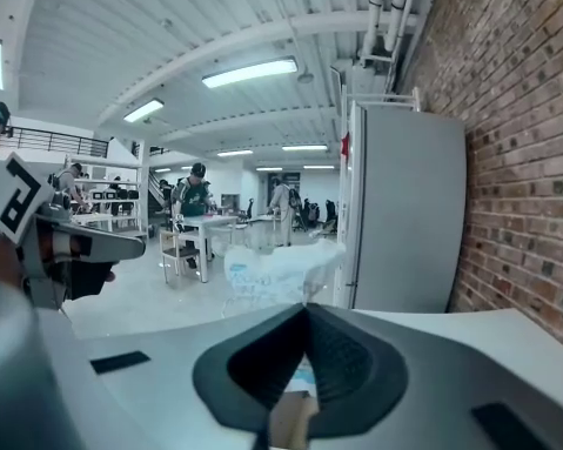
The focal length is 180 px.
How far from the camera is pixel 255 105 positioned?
2931 millimetres

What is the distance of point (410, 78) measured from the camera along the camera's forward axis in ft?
3.577

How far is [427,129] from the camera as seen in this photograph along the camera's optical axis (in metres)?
0.543

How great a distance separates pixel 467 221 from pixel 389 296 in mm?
538

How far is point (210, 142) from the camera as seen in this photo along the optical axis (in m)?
4.145

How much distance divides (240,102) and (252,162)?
1552mm

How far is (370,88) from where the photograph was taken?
1.645m

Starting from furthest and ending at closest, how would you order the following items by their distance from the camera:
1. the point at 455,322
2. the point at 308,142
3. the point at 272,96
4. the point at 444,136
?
the point at 308,142 > the point at 272,96 > the point at 444,136 > the point at 455,322

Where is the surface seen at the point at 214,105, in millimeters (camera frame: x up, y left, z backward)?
(2220, 1337, -2900)

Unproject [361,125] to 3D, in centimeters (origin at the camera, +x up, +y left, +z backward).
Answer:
(43.0, -33.1, -63.6)

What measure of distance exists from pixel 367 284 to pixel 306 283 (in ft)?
2.424

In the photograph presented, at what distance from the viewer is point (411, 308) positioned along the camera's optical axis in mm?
657

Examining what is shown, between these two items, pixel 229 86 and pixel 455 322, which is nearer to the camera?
pixel 455 322

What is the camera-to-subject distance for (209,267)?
2.641 m

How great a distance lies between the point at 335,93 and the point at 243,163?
2750mm

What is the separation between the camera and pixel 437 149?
540mm

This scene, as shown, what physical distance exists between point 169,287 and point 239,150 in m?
3.252

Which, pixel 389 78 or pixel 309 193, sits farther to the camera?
pixel 309 193

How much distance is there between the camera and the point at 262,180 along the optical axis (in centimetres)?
433.6

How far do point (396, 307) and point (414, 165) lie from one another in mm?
656

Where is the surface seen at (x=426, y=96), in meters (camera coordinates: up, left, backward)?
(0.994, -1.077, -0.879)

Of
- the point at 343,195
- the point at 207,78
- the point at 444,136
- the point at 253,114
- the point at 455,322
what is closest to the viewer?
the point at 455,322
